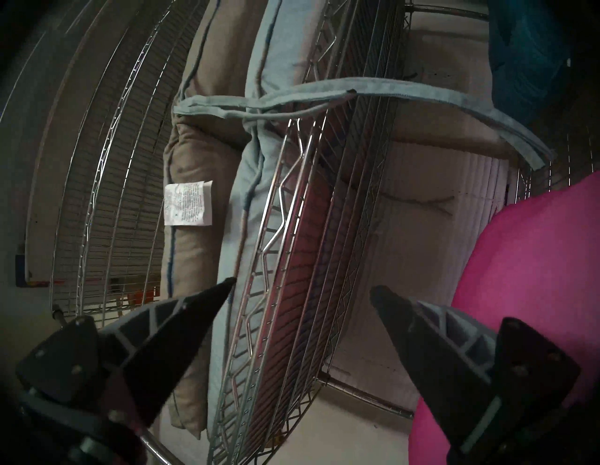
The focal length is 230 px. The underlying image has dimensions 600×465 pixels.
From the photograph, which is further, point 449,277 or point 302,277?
point 449,277

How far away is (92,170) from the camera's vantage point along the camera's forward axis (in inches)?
19.83

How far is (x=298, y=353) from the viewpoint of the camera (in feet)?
1.230

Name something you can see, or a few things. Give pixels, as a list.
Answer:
- cushion (536, 259)

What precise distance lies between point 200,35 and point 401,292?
2.573 feet

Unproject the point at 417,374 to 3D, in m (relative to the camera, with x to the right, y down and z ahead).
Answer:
(0.040, 0.049, 0.070)

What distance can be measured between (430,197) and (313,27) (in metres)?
0.602

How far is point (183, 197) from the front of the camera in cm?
25.3

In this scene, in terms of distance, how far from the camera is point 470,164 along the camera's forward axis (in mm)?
619

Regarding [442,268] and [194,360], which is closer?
[194,360]

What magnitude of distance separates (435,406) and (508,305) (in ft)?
0.514

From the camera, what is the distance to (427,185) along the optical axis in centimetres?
66.5

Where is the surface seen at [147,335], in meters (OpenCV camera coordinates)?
(-0.051, 0.035, 0.069)

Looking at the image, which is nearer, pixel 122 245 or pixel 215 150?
pixel 215 150

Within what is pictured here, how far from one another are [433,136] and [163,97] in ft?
2.482

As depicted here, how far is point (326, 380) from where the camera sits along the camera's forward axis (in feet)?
1.899

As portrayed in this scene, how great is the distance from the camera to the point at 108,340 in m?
0.057

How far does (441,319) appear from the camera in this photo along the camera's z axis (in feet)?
0.244
